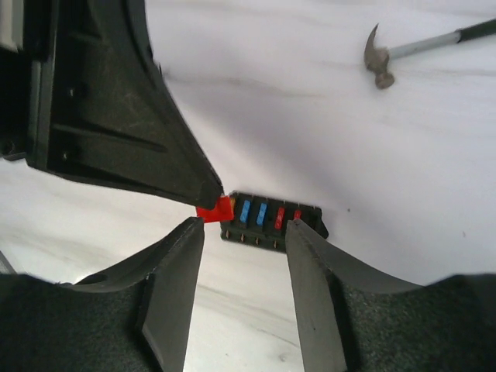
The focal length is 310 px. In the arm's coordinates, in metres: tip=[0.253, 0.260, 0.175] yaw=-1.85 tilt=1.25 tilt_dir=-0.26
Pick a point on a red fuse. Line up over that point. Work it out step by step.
Red fuse: pixel (280, 217)
Spot straight below the gripper: (258, 265)
Error right in the picture ≈ 0.022 m
Error up in the picture ≈ 0.038 m
Picture right, in the arm's axes = (cos(yaw), sin(yaw)) = (cos(-1.85), sin(-1.85)) = (-0.276, -0.961)
Picture up, in the arm's axes = (-sin(yaw), cos(yaw)) = (0.961, -0.276)
Move = error right × picture right + error up × picture up = 0.022 × (-0.276, -0.961) + 0.038 × (0.961, -0.276) = (0.030, -0.032) m
New position = tip + move = (0.253, 0.260) + (0.030, -0.032) = (0.283, 0.228) m
Length of the move = √(0.030² + (-0.032)²) = 0.044 m
Lined up before moving (within 0.02 m)? 0.044 ≥ 0.02, so no
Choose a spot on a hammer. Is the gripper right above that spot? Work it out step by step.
Hammer: pixel (376, 57)
Spot straight below the gripper: (258, 265)
Error right in the picture ≈ 0.141 m
Error up in the picture ≈ 0.228 m
Picture right, in the arm's axes = (cos(yaw), sin(yaw)) = (cos(-1.85), sin(-1.85)) = (-0.276, -0.961)
Picture up, in the arm's axes = (-sin(yaw), cos(yaw)) = (0.961, -0.276)
Move = error right × picture right + error up × picture up = 0.141 × (-0.276, -0.961) + 0.228 × (0.961, -0.276) = (0.180, -0.198) m
New position = tip + move = (0.253, 0.260) + (0.180, -0.198) = (0.433, 0.062) m
Length of the move = √(0.180² + (-0.198)²) = 0.268 m
Lined up (within 0.02 m)? 0.268 ≥ 0.02, so no
